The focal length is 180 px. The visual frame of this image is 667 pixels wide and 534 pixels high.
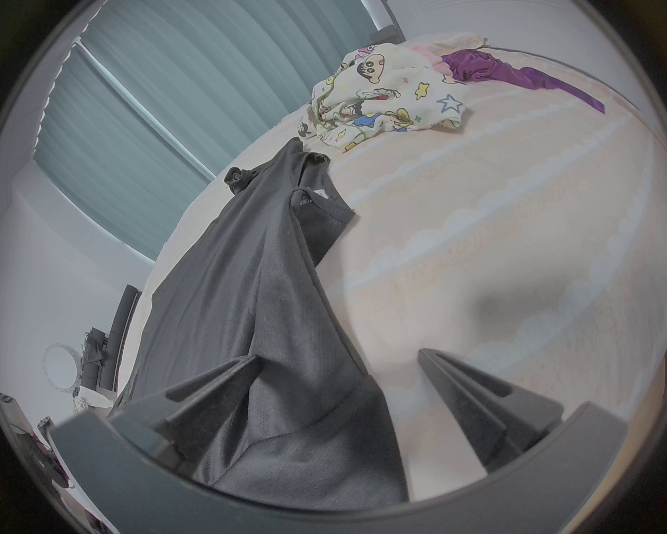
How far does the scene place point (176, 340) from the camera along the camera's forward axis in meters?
0.20

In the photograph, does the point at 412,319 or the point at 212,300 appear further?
the point at 212,300

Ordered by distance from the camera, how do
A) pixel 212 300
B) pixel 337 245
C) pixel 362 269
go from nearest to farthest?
pixel 362 269 < pixel 337 245 < pixel 212 300

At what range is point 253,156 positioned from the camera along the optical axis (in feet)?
1.91

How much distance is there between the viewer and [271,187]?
245 millimetres

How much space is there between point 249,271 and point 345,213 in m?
0.12

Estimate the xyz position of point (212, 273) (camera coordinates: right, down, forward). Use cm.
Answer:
(-16.5, 0.8, 21.8)

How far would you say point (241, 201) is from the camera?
287 mm

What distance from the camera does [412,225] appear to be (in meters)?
0.12

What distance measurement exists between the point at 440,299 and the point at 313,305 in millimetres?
68

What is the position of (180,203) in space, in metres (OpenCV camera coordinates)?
(-1.501, -0.627, 1.384)

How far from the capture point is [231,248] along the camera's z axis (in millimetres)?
227

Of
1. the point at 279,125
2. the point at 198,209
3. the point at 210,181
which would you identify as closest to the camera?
the point at 198,209

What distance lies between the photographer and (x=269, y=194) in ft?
0.79

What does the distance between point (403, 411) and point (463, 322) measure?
0.167ft

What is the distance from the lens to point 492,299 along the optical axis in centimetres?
7.0

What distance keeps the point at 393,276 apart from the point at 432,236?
36mm

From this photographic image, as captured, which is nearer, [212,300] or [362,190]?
[362,190]

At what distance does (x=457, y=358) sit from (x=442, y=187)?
116mm

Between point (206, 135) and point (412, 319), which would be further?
point (206, 135)

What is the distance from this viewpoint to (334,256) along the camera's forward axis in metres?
0.14

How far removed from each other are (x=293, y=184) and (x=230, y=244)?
121 millimetres

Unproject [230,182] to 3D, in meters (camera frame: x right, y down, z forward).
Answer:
(-0.192, -0.159, 0.291)
